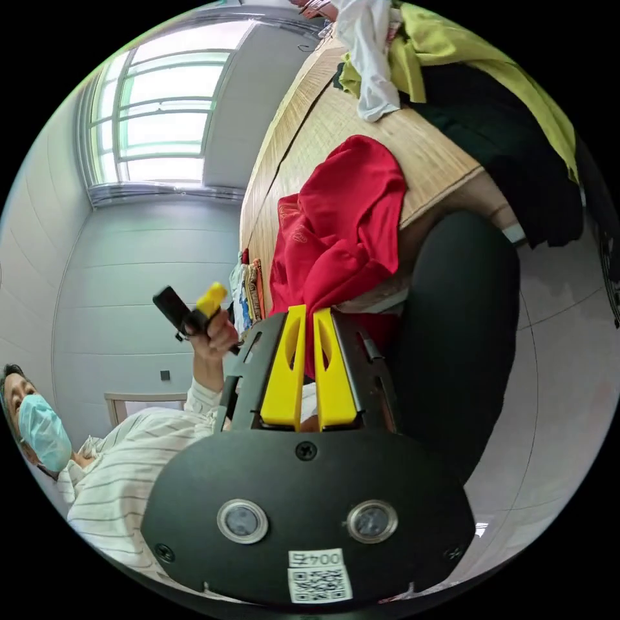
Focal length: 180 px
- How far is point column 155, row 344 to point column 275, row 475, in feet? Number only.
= 7.8
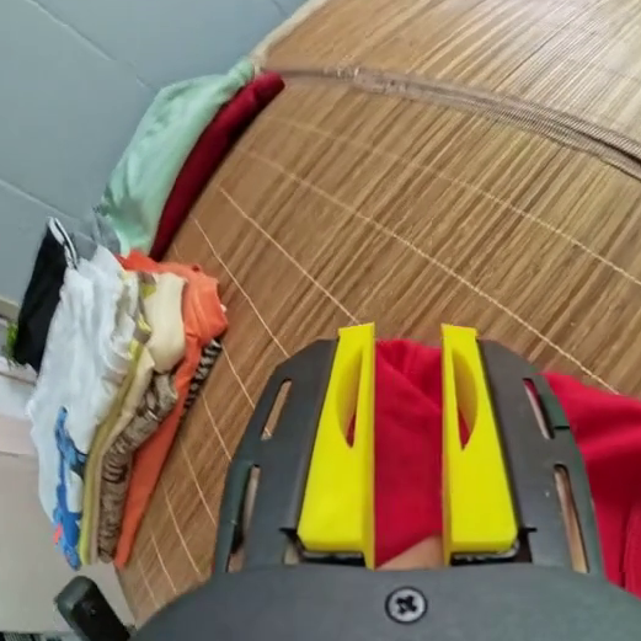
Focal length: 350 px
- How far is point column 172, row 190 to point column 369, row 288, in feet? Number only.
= 1.4
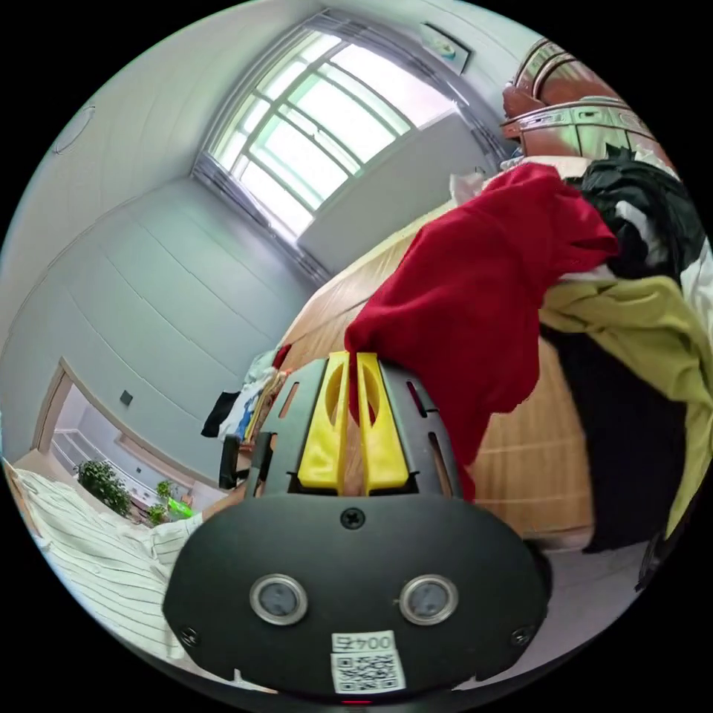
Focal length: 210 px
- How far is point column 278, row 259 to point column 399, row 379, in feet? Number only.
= 10.0
